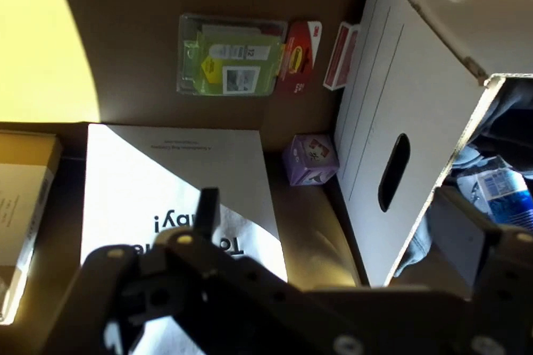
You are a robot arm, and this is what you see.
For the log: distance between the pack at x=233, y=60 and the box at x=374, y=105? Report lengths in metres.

0.169 metres.

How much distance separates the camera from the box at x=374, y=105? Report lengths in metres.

0.421 metres.

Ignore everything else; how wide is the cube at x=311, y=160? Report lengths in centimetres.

8.0 centimetres.

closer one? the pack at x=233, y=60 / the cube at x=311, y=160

The pack.

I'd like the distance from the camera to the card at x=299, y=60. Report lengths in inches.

19.1 inches.

